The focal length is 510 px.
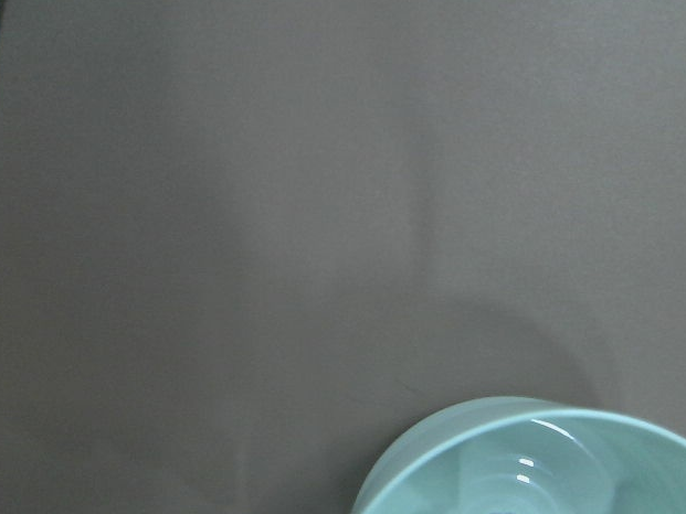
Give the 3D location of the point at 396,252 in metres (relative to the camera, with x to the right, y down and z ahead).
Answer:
(0.017, -0.002, 0.165)

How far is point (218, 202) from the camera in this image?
162mm

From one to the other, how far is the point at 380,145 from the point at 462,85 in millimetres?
32

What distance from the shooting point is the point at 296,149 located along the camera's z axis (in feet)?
0.53

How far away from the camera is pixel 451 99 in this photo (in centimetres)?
16.3

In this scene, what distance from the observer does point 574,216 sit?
0.17m

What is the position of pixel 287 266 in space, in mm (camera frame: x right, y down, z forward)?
(-18, 3, 164)

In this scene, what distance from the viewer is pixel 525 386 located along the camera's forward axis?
6.64 inches

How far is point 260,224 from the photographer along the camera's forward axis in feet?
0.53

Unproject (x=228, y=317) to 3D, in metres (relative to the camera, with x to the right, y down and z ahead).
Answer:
(-0.037, 0.019, 0.164)

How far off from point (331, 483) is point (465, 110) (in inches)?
5.04

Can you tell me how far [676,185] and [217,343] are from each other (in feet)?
0.52

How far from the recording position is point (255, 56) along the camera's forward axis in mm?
160

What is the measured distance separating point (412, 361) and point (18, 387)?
127 mm

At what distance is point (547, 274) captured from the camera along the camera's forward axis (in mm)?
167

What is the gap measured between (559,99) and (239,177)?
0.343ft

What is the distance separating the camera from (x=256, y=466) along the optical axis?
167mm
